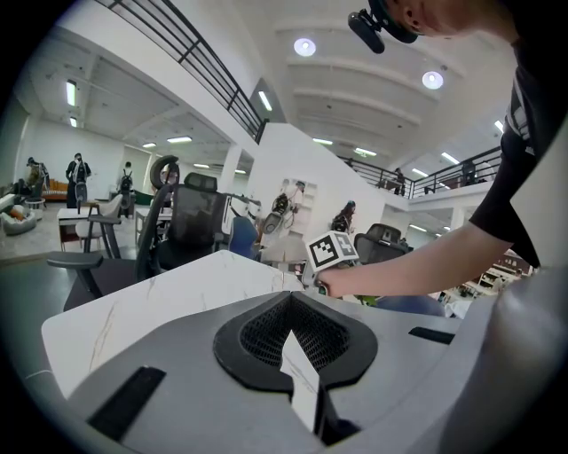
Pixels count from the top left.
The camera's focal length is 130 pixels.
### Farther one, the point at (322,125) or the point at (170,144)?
the point at (322,125)

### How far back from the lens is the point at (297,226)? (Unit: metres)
3.34 m

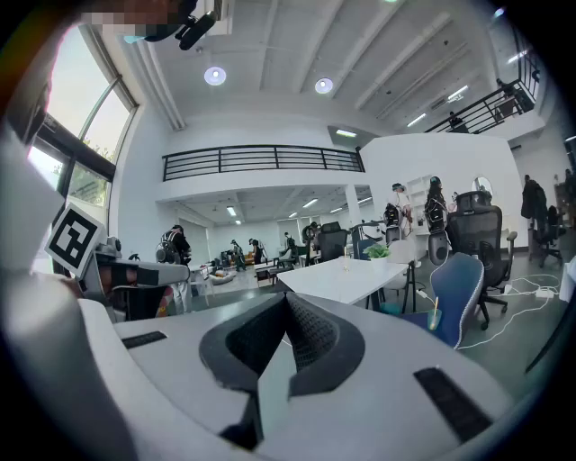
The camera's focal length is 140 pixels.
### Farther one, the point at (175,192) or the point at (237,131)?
the point at (237,131)

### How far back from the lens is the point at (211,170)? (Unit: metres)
3.03 m

